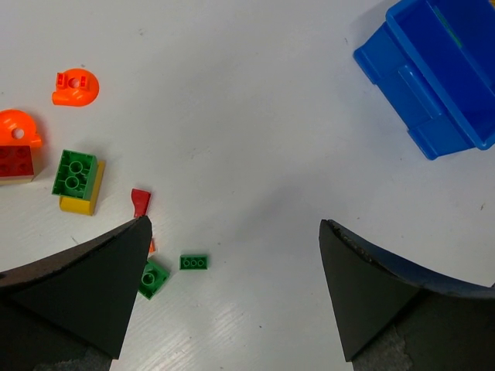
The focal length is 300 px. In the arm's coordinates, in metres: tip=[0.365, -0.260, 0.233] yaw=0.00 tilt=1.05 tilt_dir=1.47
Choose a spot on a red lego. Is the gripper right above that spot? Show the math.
Red lego: at (16, 160)
Spot straight below the gripper: (213, 231)
Offset right in the picture ≈ -0.201 m
Offset up in the picture ≈ 0.067 m
Picture right, in the arm's axes = (cos(yaw), sin(yaw)) = (cos(0.00), sin(0.00)) = (1.000, 0.000)
Picture up, in the arm's axes = (-sin(yaw), cos(yaw)) = (0.000, 1.000)
Move = offset right × picture right + offset up × picture up = -0.201 × (1.000, 0.000) + 0.067 × (0.000, 1.000) = (-0.201, 0.067) m
Goal = tip + move = (0.365, -0.260) + (-0.201, 0.067) = (0.164, -0.193) m
Length of the move = √((-0.201)² + 0.067²) = 0.212 m
Lined up (within 0.02 m)? 0.212 ≥ 0.02, so no
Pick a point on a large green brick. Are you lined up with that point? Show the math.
Large green brick: at (78, 168)
Spot straight below the gripper: (213, 231)
Offset right in the picture ≈ -0.146 m
Offset up in the picture ≈ 0.064 m
Picture right, in the arm's axes = (cos(yaw), sin(yaw)) = (cos(0.00), sin(0.00)) = (1.000, 0.000)
Picture up, in the arm's axes = (-sin(yaw), cos(yaw)) = (0.000, 1.000)
Move = offset right × picture right + offset up × picture up = -0.146 × (1.000, 0.000) + 0.064 × (0.000, 1.000) = (-0.146, 0.064) m
Goal = tip + move = (0.365, -0.260) + (-0.146, 0.064) = (0.219, -0.196) m
Length of the move = √((-0.146)² + 0.064²) = 0.159 m
Lined up (within 0.02 m)? 0.159 ≥ 0.02, so no
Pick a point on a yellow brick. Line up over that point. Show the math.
Yellow brick: at (71, 205)
Spot straight below the gripper: (213, 231)
Offset right in the picture ≈ -0.153 m
Offset up in the picture ≈ 0.025 m
Picture right, in the arm's axes = (cos(yaw), sin(yaw)) = (cos(0.00), sin(0.00)) = (1.000, 0.000)
Picture up, in the arm's axes = (-sin(yaw), cos(yaw)) = (0.000, 1.000)
Move = offset right × picture right + offset up × picture up = -0.153 × (1.000, 0.000) + 0.025 × (0.000, 1.000) = (-0.153, 0.025) m
Goal = tip + move = (0.365, -0.260) + (-0.153, 0.025) = (0.212, -0.235) m
Length of the move = √((-0.153)² + 0.025²) = 0.155 m
Lined up before the move (within 0.02 m)? 0.155 ≥ 0.02, so no
